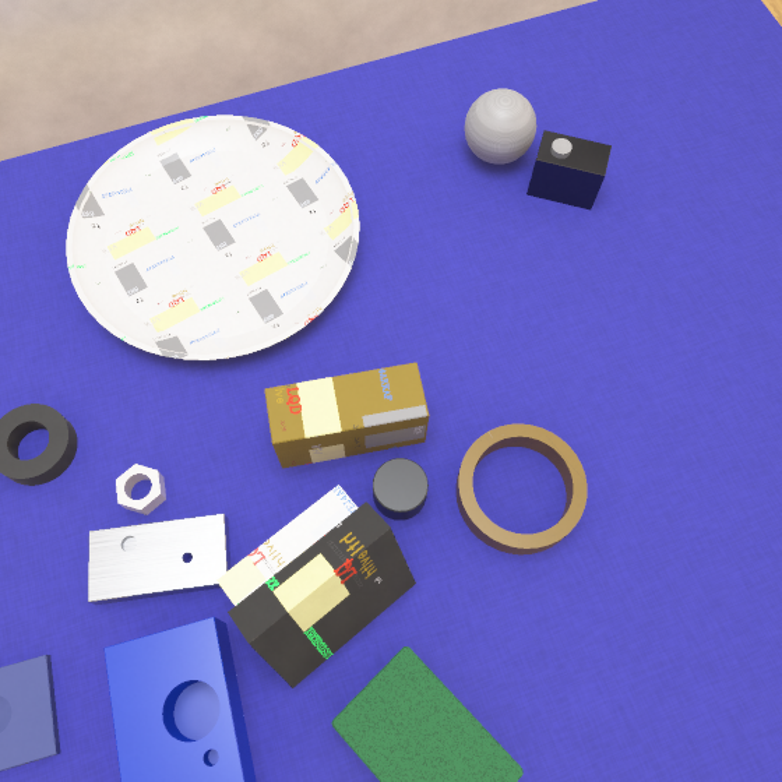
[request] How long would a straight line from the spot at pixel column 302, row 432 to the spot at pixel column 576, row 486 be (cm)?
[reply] 21
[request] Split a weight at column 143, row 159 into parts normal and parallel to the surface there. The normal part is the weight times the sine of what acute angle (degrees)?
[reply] 58
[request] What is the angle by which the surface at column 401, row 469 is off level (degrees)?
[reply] 0
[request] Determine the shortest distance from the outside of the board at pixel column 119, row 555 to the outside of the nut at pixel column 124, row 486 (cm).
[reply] 1
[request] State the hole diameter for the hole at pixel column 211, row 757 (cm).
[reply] 1
